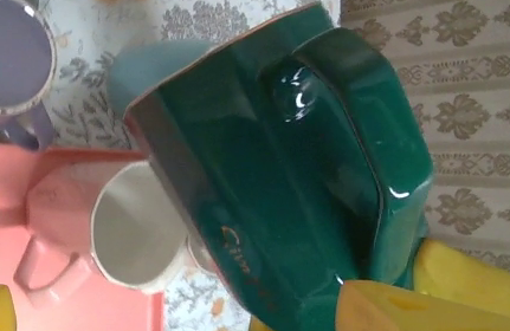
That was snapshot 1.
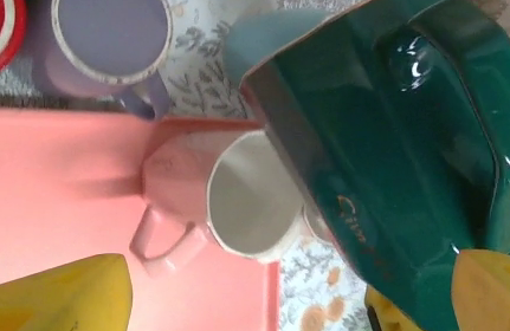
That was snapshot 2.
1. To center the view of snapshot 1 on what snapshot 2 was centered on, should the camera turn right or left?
left
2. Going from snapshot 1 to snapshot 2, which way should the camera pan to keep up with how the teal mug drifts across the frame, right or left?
right
